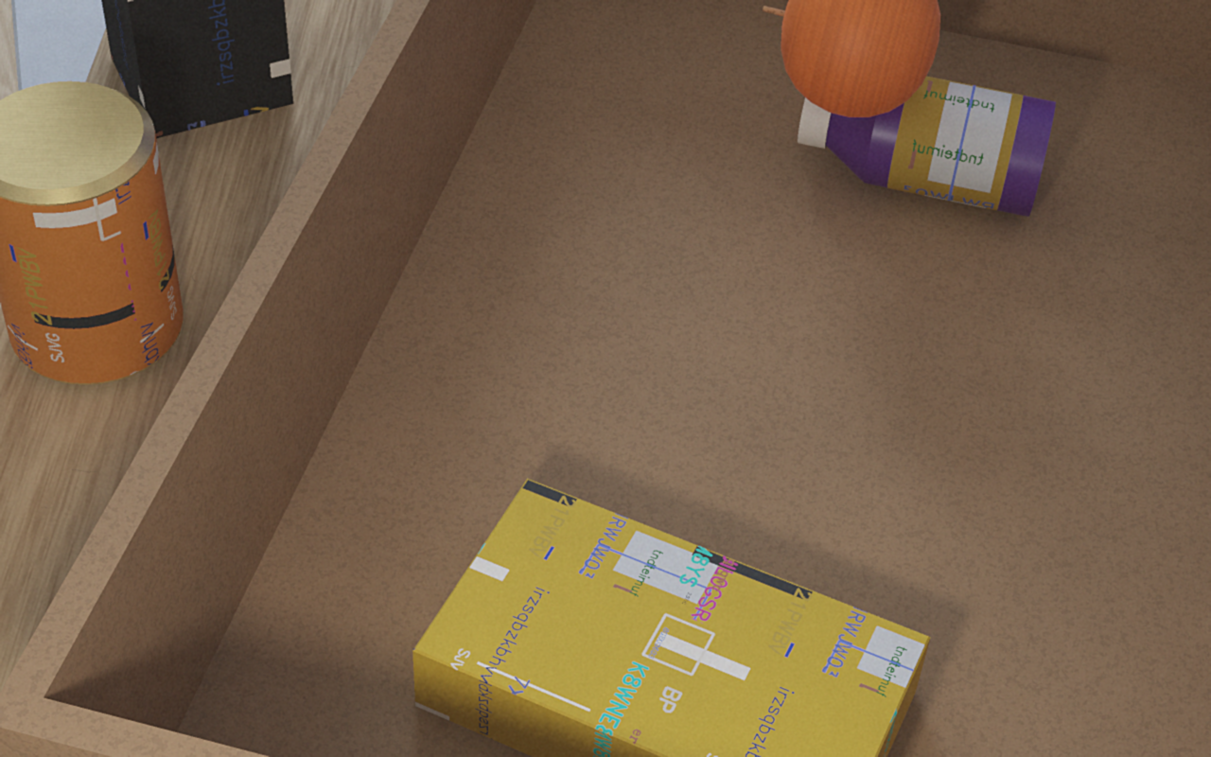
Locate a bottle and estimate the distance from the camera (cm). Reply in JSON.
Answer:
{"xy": [944, 144], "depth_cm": 91.5}

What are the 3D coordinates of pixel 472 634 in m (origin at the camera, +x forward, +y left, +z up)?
(0.727, 0.048, -0.092)

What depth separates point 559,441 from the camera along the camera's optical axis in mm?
840

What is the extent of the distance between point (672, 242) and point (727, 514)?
161 mm

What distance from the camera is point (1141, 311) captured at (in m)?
0.91

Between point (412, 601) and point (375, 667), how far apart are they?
3.3cm

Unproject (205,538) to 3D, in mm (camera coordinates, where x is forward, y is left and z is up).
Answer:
(720, 143, -57)

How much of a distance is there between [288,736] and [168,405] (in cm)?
13.5

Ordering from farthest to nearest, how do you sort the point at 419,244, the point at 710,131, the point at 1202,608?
the point at 710,131 → the point at 419,244 → the point at 1202,608

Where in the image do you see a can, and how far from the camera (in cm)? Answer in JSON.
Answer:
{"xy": [84, 235], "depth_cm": 78.9}

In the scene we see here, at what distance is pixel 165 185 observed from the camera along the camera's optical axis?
3.089 ft

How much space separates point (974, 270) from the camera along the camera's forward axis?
36.27 inches

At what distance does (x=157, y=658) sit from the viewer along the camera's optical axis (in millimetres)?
698

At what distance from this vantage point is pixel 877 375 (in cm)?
87.4

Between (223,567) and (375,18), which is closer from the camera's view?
(223,567)

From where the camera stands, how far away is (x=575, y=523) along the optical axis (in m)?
0.76

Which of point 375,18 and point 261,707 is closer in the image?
point 261,707

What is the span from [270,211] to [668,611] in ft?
1.02

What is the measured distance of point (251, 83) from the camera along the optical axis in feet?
3.17
